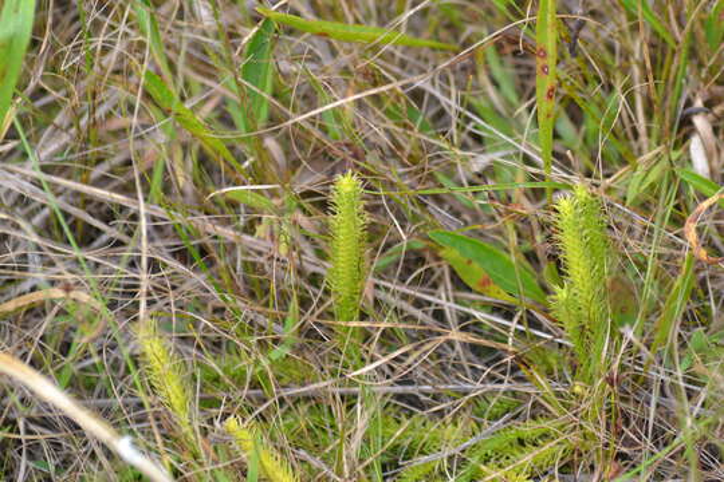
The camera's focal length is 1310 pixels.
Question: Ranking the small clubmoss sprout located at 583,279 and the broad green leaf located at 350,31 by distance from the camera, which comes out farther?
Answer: broad green leaf

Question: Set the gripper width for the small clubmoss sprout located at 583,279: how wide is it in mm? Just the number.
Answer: 16

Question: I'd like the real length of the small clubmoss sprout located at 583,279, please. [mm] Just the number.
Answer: 59

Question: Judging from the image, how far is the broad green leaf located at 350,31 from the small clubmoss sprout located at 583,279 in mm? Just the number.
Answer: 130

